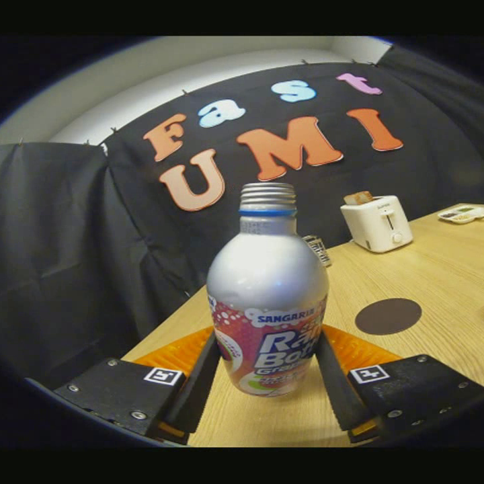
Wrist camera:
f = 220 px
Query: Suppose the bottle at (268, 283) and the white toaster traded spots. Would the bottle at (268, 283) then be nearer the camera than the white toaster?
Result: no
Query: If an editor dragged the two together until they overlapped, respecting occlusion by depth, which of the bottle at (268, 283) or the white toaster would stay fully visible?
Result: the bottle
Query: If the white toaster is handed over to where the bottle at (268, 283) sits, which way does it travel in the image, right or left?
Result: left
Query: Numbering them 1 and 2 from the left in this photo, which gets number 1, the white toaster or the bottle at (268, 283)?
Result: the bottle
